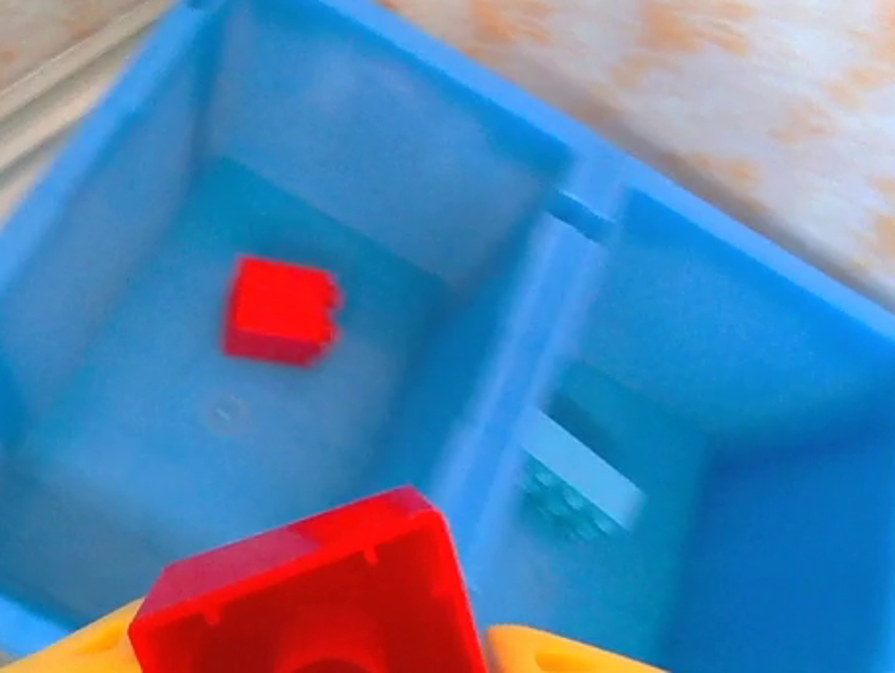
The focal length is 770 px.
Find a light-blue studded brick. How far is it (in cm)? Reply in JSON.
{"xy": [583, 482], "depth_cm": 31.6}
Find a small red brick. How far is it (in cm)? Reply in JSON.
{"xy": [280, 310], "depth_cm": 30.5}
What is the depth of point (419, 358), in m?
0.348
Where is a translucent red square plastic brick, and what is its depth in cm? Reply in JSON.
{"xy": [309, 656], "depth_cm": 7.0}
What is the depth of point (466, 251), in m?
0.341
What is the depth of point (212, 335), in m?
0.329
